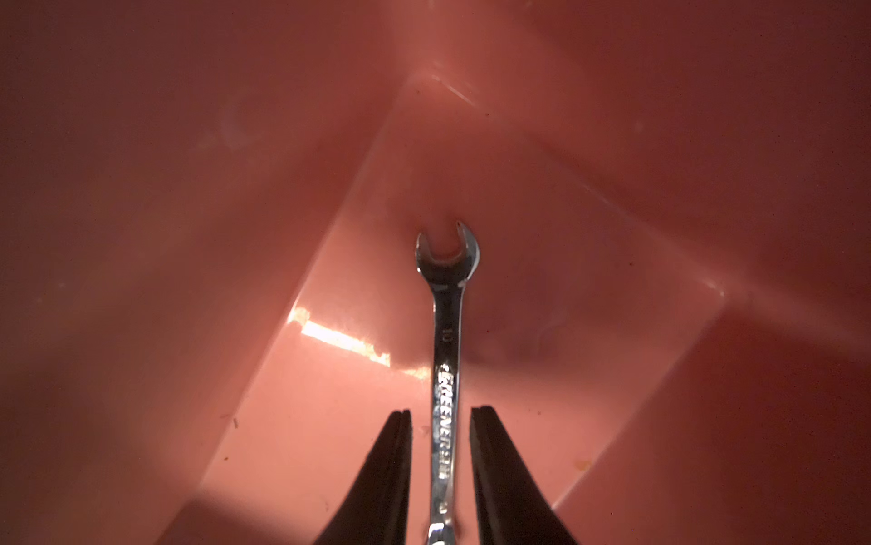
To land the fingertips on the wrench at (446, 275), translate the gripper one millimetre to the left, thirty-nine millimetres up and thirty millimetres forward.
